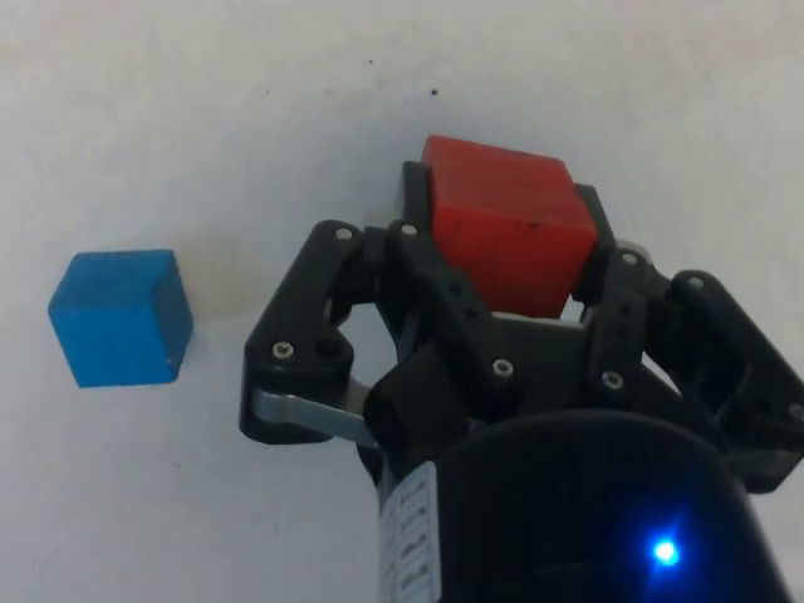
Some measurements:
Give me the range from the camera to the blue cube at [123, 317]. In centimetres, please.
36 cm

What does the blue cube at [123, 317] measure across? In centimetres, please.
7 cm

